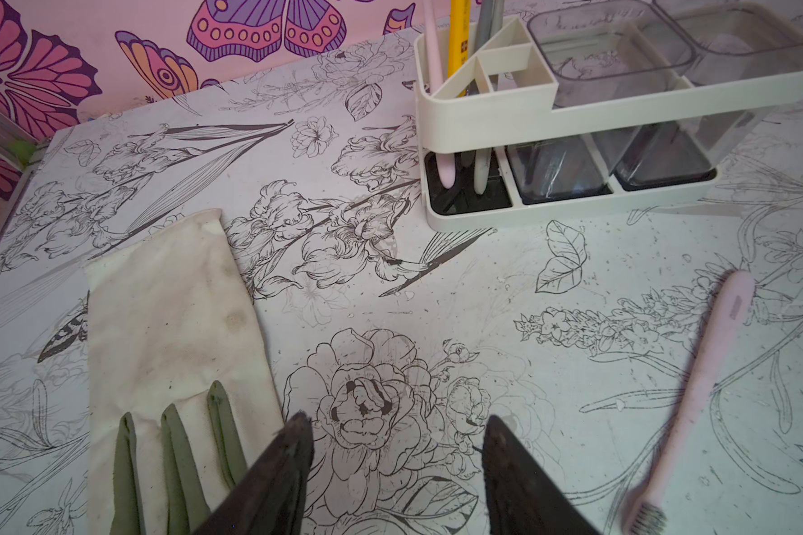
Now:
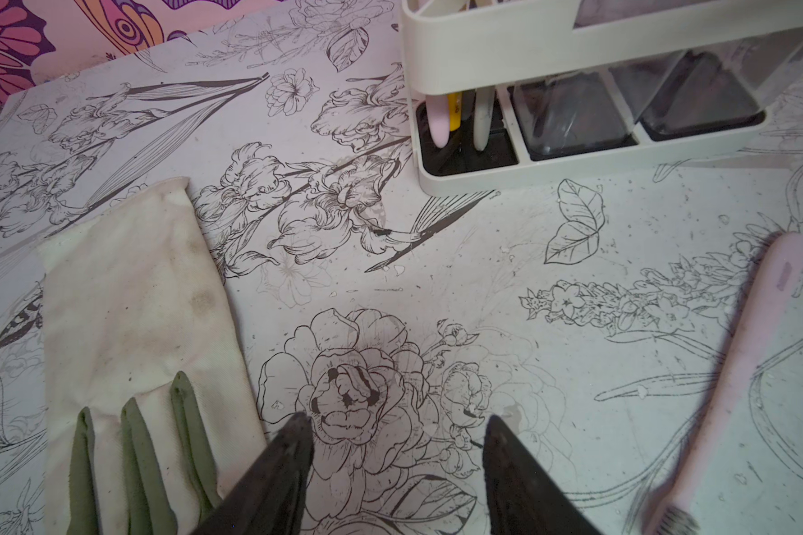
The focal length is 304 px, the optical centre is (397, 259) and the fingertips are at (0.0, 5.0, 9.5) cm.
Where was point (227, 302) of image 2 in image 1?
[256, 320]
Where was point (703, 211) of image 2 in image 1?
[669, 250]
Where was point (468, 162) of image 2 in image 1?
[469, 202]
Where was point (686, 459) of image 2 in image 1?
[658, 463]
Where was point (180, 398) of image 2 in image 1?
[215, 404]
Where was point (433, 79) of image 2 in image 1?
[442, 142]
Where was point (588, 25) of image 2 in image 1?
[564, 106]
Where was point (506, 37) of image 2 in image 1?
[499, 114]
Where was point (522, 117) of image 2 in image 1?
[515, 167]
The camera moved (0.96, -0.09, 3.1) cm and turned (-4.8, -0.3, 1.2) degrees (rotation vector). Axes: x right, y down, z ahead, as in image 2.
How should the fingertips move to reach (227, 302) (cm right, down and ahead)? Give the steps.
Same point in image 1: (256, 320)
Lens distortion: small
With the camera's turn undone = (256, 320) rotated by (4.8, 0.3, -1.2) degrees = (261, 297)
Disparity in x = 261 - 227 = 34 px
Pixels from centre = 261 - 397 = -136 px
Depth = (focal length · move right - pixels from centre · move ahead) / disparity = (304 · 0.96 - (-136) · 3.1) / 34 = (291.84 - (-421.6)) / 34 = 713.44 / 34 = 21.0 cm
Right of the camera ≈ -11.7 cm
Down from the camera ≈ 2.8 cm
Offset = (right, down, depth) - fingertips = (-11.7, 2.8, 21.0) - (0.0, 5.0, 9.5) = (-11.7, -2.2, 11.5) cm
Would closing now pinch that exact spot? no
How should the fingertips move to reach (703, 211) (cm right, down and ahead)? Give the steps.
Same point in image 1: (669, 250)
Lens distortion: small
With the camera's turn undone = (669, 250) rotated by (4.8, 0.3, -1.2) degrees = (673, 218)
Disparity in x = 673 - 703 = -30 px
Pixels from centre = 673 - 397 = 276 px
Depth = (focal length · move right - pixels from centre · move ahead) / disparity = (304 · 0.96 - 276 · 3.1) / (-30) = (291.84 - 855.6) / (-30) = -563.76 / (-30) = 18.8 cm
Right of the camera ≈ 19.1 cm
Down from the camera ≈ -2.8 cm
Offset = (right, down, depth) - fingertips = (19.1, -2.8, 18.8) - (0.0, 5.0, 9.5) = (19.1, -7.8, 9.3) cm
Would closing now pinch that exact spot? no
